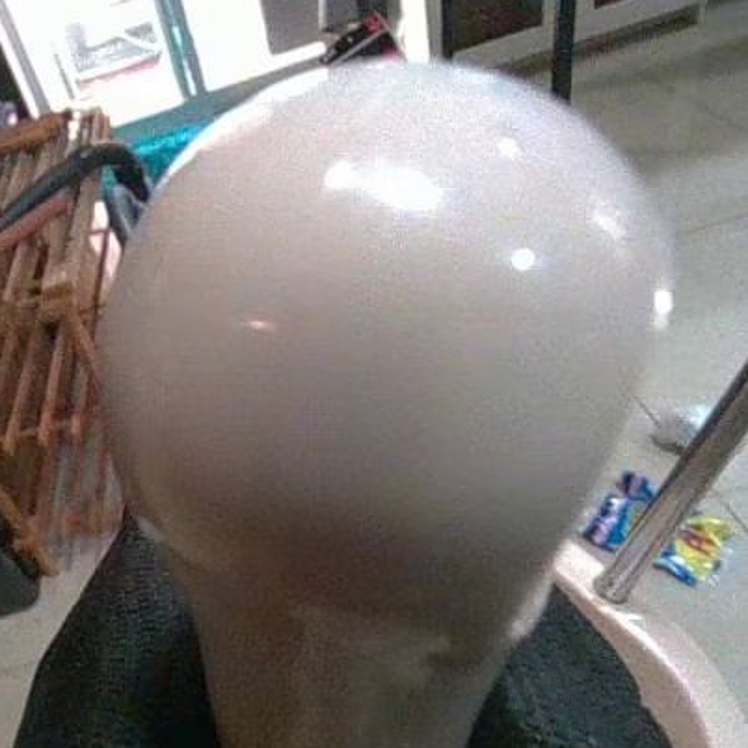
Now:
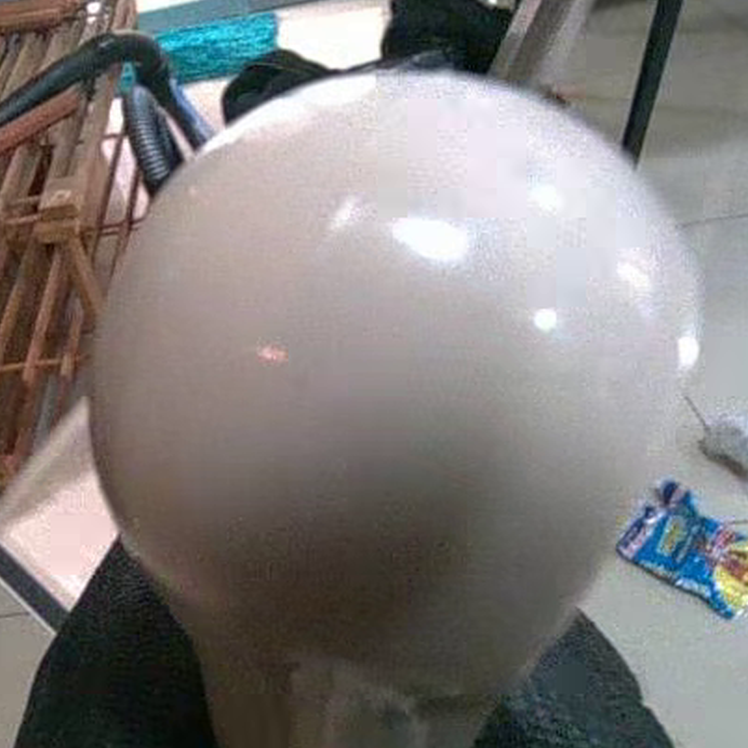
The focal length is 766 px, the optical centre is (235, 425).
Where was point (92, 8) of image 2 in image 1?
[72, 126]
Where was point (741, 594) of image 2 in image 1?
[702, 562]
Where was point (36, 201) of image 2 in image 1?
[38, 285]
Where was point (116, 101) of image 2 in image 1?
[99, 201]
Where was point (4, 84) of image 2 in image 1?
[3, 195]
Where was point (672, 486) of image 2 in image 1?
[630, 476]
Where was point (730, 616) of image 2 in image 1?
[694, 583]
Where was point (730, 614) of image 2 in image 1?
[694, 581]
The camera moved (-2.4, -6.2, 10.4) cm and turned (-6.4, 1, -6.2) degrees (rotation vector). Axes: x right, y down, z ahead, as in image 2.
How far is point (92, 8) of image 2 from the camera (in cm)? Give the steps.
In image 1: (72, 126)
Lens distortion: small
Corrected for the turn = (72, 126) rotated by (6.4, -1, 6.2) degrees = (89, 3)
Shift in y = 3 - 8 = -5 px, too small to triangulate
Depth ≈ 98.8 cm
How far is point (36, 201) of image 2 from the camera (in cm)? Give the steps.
In image 1: (38, 285)
Lens distortion: small
Corrected for the turn = (38, 285) rotated by (6.4, -1, 6.2) degrees = (39, 171)
Shift in y = 171 - 201 = -30 px
Pixels from centre = 171 - 425 = -254 px
Depth = (focal length · move down - pixels from centre · move ahead) / shift = (766 · (-6.2) - (-254) · 10.4) / (-30) = (-4749.2 - (-2641.6)) / (-30) = -2107.6 / (-30) = 70.3 cm
